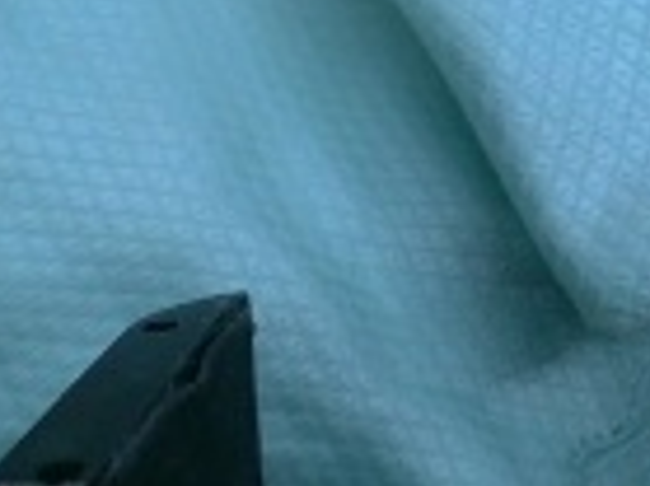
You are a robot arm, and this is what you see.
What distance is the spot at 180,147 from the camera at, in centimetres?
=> Approximately 12.1 centimetres.
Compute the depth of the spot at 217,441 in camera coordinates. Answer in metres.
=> Approximately 0.086 metres.
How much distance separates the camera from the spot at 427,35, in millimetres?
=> Approximately 122 millimetres.
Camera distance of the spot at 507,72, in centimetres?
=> Approximately 11.5 centimetres.
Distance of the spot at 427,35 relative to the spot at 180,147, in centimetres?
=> Approximately 3.2 centimetres.
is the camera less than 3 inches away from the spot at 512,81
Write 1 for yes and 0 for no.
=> 0
